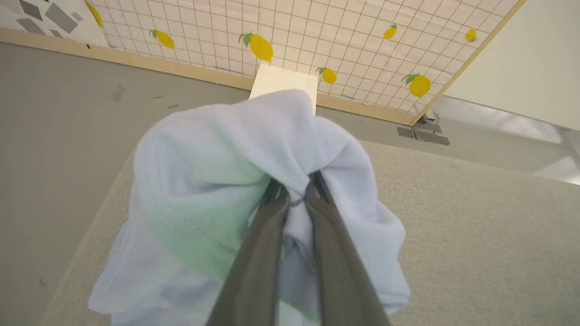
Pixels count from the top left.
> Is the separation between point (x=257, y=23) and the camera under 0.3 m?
No
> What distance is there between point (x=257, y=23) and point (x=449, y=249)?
Approximately 0.751 m
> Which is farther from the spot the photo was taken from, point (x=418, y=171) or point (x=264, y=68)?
Point (x=264, y=68)
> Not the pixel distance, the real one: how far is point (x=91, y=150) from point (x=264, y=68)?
Approximately 0.637 m
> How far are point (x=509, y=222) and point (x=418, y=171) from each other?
Approximately 0.165 m
